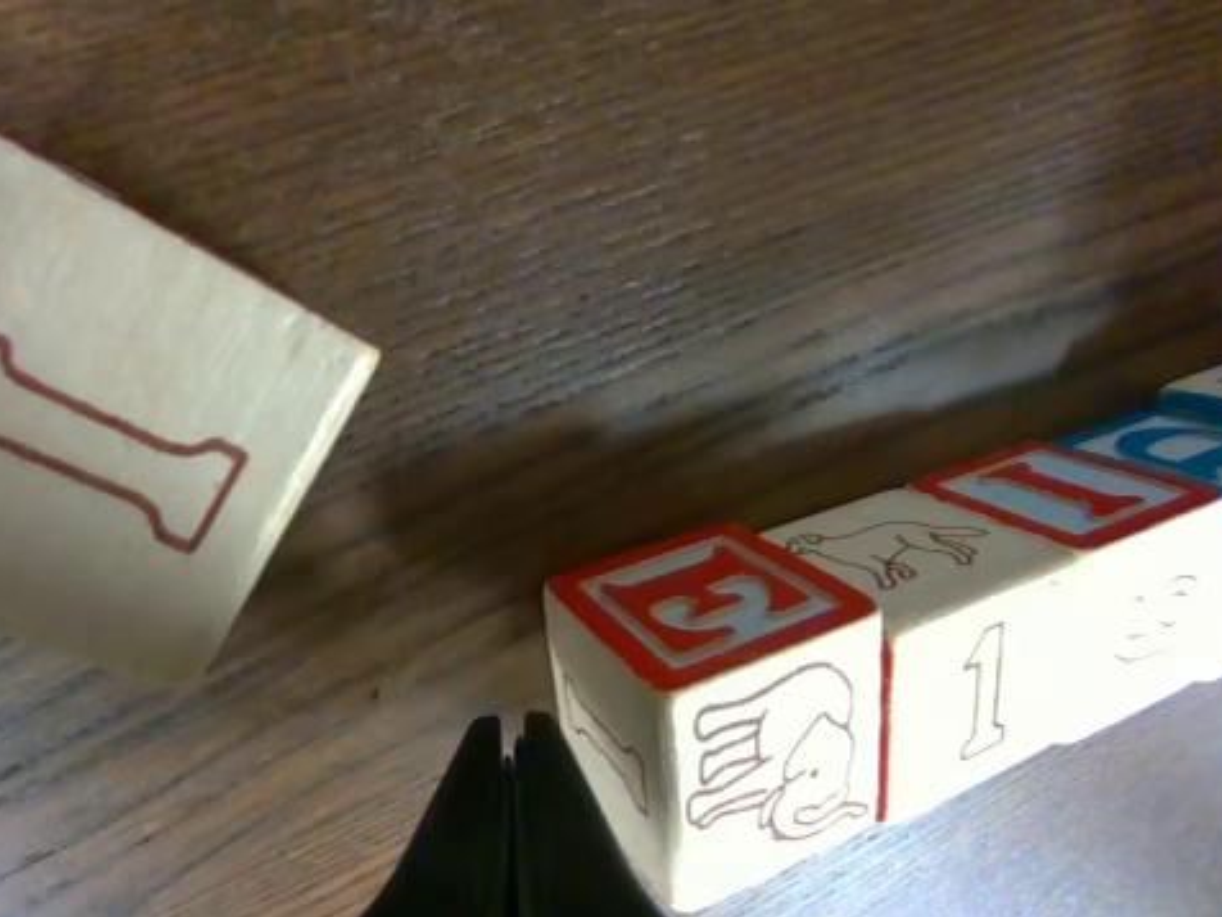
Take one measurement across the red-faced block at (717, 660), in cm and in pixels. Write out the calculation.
Physical size ≈ 4.1 cm
Endpoints: (677, 539), (786, 866)
Size in the image = √((786 - 677)² + (866 - 539)²) = 345 px
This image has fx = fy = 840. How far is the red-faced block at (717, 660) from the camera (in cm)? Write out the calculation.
Depth = focal length × physical size / size in the image = 840 × 4.1 / 345 = 10.0 cm
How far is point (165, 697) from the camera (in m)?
0.095
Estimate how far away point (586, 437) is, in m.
0.107
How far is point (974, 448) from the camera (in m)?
0.134
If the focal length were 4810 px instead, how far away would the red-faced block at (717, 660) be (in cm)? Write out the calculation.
Depth = focal length × physical size / size in the image = 4810 × 4.1 / 345 = 57.2 cm
